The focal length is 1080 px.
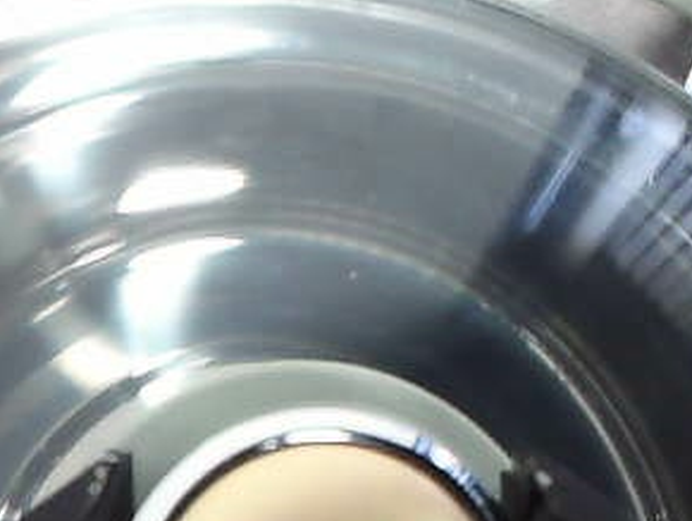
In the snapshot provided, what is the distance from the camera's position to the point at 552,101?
198mm

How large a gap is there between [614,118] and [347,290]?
0.193 feet

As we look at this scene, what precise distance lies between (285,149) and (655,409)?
0.084 m

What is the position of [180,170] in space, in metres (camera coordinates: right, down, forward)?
(-0.031, -0.017, 0.202)

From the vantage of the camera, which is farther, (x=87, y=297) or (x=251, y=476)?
(x=87, y=297)

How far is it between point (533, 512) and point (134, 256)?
111mm

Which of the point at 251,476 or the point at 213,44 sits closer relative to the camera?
the point at 251,476

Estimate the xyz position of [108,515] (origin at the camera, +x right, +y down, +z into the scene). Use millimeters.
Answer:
(-25, 27, 112)

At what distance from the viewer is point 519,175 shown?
0.668ft

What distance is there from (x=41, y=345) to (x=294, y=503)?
109 mm

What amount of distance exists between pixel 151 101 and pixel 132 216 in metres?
0.022

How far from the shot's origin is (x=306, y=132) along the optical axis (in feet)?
0.662

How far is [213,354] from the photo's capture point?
0.207 meters

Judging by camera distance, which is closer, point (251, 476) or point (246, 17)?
point (251, 476)

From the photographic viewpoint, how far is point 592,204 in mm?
202

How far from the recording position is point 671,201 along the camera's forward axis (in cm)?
19.7

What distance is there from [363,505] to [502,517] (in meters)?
0.015

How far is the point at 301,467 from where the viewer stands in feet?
0.355

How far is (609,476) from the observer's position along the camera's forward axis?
203 mm

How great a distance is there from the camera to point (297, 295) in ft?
0.686

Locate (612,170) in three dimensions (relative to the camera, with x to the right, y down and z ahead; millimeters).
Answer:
(48, -16, 199)
